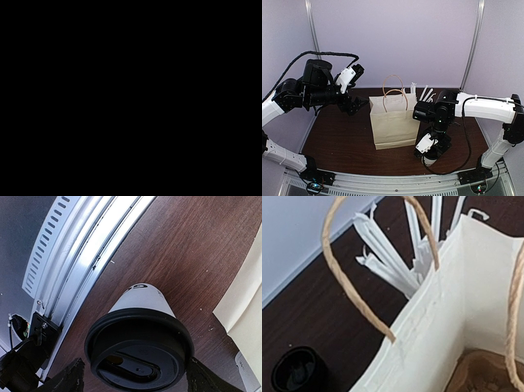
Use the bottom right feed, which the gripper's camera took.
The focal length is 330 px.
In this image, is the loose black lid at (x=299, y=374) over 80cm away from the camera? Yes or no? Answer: No.
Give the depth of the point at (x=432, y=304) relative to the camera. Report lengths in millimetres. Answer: 274mm.
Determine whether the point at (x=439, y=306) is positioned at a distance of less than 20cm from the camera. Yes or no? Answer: No.
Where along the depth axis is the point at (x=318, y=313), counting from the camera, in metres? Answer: 0.619m.
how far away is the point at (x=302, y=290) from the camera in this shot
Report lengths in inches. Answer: 26.4in.
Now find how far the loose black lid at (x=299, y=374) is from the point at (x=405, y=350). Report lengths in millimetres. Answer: 309mm.
